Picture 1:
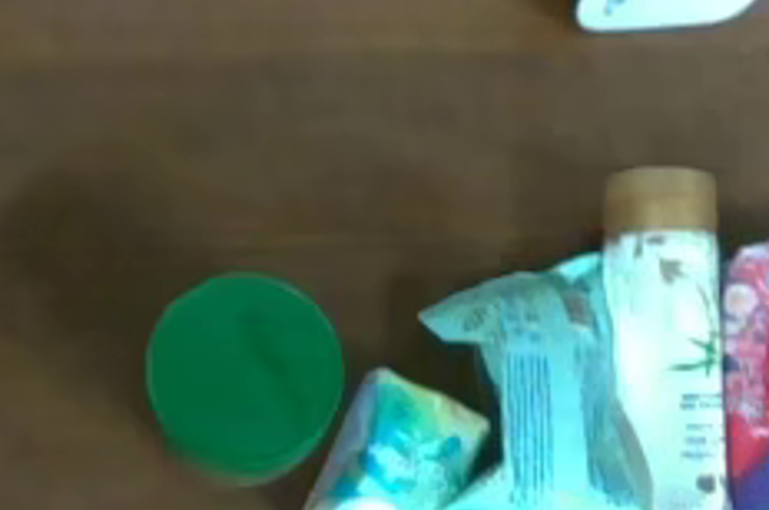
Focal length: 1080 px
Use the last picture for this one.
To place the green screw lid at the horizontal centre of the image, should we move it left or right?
right

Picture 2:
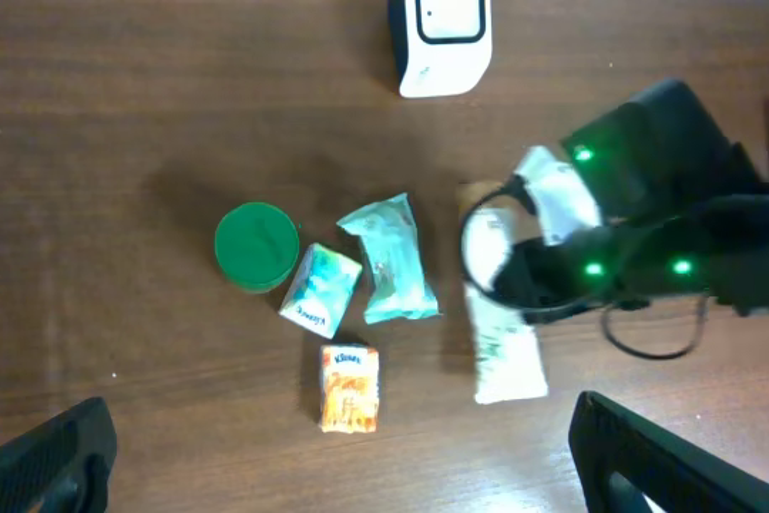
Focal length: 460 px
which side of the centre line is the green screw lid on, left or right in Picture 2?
left

